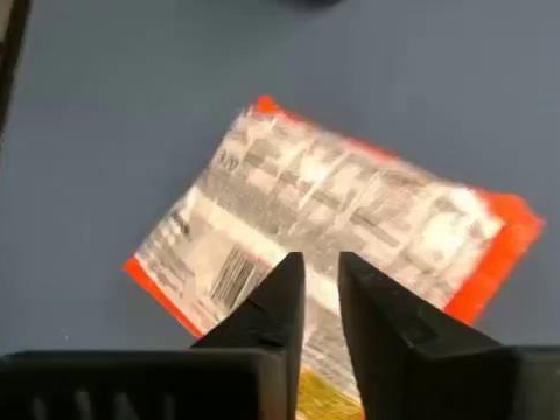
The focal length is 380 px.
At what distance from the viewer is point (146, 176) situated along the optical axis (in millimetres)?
207

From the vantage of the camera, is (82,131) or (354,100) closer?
(354,100)

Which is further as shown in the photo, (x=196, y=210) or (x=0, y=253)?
(x=0, y=253)

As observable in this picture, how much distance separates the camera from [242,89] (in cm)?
20.7

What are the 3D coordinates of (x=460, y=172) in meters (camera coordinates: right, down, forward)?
(0.080, -0.017, 0.166)

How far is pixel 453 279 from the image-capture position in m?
0.122

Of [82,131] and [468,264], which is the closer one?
[468,264]

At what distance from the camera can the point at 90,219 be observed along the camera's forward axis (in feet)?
0.684

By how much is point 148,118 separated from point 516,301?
201mm

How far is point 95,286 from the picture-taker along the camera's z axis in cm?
19.7

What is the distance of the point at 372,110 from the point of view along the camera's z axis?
0.184m

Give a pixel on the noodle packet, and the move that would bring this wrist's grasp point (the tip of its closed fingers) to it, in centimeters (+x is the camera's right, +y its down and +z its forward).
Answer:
(342,217), offset (0.8, -1.5, 2.7)

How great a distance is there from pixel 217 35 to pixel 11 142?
5.65 inches

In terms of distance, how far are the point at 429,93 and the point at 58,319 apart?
0.215m

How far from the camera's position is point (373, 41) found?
0.194 metres

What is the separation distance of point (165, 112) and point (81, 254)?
8.8cm

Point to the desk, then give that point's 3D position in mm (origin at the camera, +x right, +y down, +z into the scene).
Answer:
[505,93], at (103, -53, 170)

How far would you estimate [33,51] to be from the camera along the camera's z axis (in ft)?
0.846

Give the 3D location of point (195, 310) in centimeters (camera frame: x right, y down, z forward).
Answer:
(-3.1, 3.7, 14.3)
